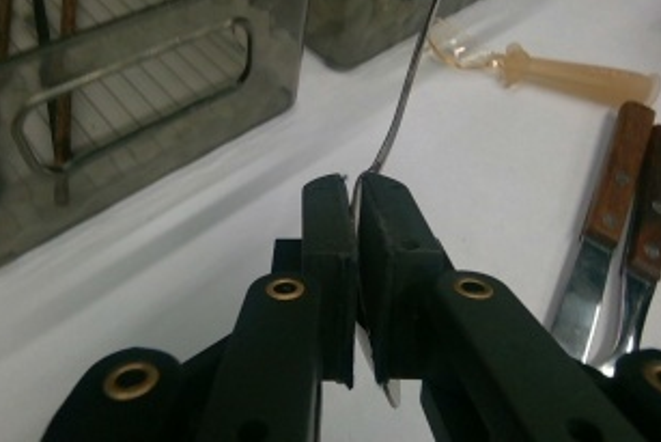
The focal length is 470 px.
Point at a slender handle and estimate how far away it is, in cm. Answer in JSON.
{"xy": [608, 85], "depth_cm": 24.7}
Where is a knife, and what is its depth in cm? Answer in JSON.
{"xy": [571, 328], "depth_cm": 17.1}
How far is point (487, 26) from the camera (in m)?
0.290
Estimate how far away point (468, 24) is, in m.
0.289
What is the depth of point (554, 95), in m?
0.257
